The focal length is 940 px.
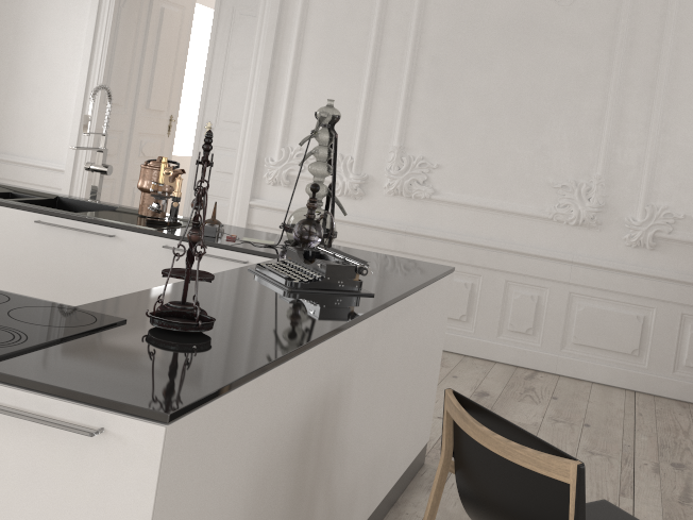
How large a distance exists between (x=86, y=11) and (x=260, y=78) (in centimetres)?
160

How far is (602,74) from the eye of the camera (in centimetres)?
616

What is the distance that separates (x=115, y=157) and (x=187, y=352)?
596cm

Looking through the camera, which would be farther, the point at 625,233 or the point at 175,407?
the point at 625,233

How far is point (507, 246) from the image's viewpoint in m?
6.43

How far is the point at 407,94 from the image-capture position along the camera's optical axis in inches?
258

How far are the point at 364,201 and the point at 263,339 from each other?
4.43 meters

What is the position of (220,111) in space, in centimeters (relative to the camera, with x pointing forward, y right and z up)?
(763, -103, 121)

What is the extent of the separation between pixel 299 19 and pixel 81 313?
4793 mm

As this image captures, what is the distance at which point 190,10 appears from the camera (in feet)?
27.1

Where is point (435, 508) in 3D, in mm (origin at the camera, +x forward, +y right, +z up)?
(2653, 243, -665)

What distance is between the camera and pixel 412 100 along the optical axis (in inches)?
259

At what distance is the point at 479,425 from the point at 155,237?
1999mm

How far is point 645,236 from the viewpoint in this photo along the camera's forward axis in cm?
614

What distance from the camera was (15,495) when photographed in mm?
1815

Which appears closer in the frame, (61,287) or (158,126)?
(61,287)

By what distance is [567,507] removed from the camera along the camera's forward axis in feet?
7.31

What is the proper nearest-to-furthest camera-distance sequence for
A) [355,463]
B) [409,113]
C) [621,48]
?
1. [355,463]
2. [621,48]
3. [409,113]

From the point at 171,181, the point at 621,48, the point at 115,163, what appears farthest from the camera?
the point at 115,163

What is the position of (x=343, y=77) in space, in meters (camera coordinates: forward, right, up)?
(6.70, -0.02, 1.32)

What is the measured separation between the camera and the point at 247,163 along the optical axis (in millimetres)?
6937

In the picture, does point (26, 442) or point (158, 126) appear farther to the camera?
point (158, 126)

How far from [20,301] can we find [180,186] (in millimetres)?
1931
